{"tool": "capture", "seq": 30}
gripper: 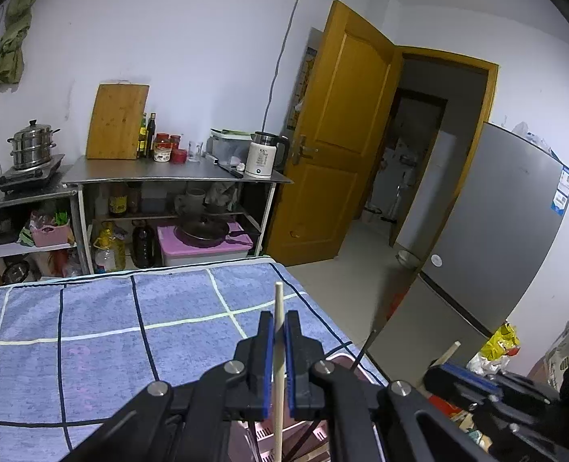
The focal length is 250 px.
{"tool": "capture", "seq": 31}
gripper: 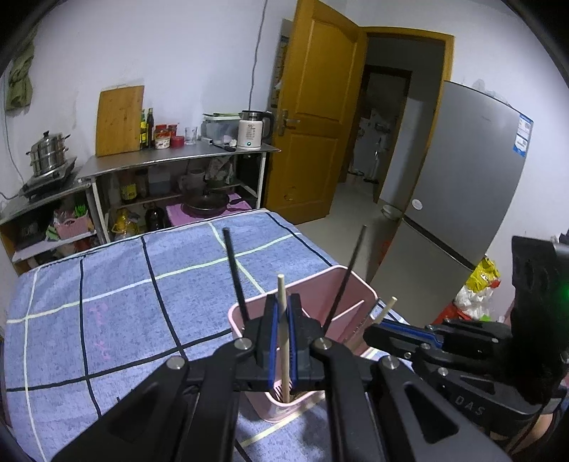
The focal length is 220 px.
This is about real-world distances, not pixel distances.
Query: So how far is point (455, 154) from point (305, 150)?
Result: The actual distance between point (455, 154) and point (305, 150) is close to 1.10 metres.
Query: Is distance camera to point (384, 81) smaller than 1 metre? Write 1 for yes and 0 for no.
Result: 0
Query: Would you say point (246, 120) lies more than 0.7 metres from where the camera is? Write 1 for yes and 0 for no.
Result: 1
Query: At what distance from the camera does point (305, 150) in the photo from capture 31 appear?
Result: As far as I can tell, point (305, 150) in the photo from capture 31 is 1.56 metres from the camera.
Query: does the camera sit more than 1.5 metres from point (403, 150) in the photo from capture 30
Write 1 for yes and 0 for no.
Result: 1
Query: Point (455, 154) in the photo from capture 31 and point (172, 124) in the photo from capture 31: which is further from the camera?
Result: Between point (455, 154) in the photo from capture 31 and point (172, 124) in the photo from capture 31, the object deeper in the scene is point (172, 124) in the photo from capture 31.
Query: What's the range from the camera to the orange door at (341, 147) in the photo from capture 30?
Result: The photo places the orange door at (341, 147) in the photo from capture 30 at a depth of 1.61 metres.
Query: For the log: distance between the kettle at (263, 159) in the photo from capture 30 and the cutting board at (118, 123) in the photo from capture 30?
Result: The distance of the kettle at (263, 159) in the photo from capture 30 from the cutting board at (118, 123) in the photo from capture 30 is about 0.85 metres.
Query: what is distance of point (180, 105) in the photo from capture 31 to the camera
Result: The distance between the lens and point (180, 105) in the photo from capture 31 is 1.14 metres.
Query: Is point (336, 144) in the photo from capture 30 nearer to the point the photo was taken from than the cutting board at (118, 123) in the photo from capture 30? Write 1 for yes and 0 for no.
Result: 0
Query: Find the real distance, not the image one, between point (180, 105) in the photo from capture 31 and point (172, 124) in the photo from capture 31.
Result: The real-world distance between point (180, 105) in the photo from capture 31 and point (172, 124) in the photo from capture 31 is approximately 0.14 metres.
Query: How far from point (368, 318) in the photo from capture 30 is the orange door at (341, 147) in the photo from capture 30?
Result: Between the orange door at (341, 147) in the photo from capture 30 and point (368, 318) in the photo from capture 30, the distance is 1.21 metres.
